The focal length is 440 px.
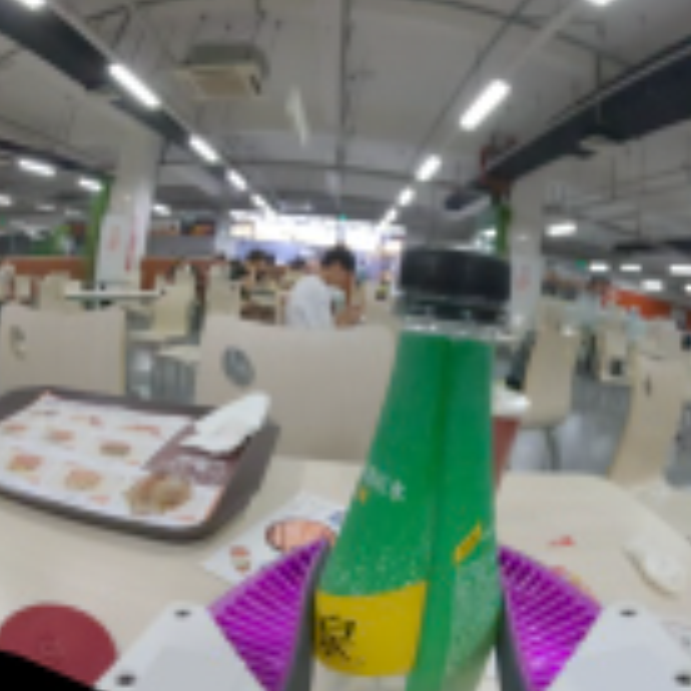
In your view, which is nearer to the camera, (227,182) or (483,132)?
(483,132)

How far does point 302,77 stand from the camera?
4.366 m

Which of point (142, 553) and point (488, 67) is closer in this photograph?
point (142, 553)

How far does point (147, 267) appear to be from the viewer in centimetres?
621.2

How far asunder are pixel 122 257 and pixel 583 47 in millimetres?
6315

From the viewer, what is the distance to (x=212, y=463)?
0.422 metres

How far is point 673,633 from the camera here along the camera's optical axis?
0.183 meters

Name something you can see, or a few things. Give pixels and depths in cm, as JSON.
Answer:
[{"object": "table", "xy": [317, 488], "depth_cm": 40.9}, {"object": "tray", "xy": [72, 453], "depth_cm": 38.4}, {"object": "green bottle", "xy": [413, 528], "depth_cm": 9.1}, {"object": "desk", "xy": [598, 503], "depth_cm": 40.4}]

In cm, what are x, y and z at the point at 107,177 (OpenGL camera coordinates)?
(-391.2, 273.8, -587.2)

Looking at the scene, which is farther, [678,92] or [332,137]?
[332,137]

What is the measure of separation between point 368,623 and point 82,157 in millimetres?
7954

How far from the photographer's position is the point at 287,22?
10.878ft

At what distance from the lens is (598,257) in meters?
6.369

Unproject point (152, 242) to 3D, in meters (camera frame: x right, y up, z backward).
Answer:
(-3.274, 1.753, -6.709)

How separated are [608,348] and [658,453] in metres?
3.720

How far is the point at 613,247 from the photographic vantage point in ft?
20.531

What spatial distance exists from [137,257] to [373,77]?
13.786ft

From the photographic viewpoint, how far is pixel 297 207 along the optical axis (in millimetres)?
7166
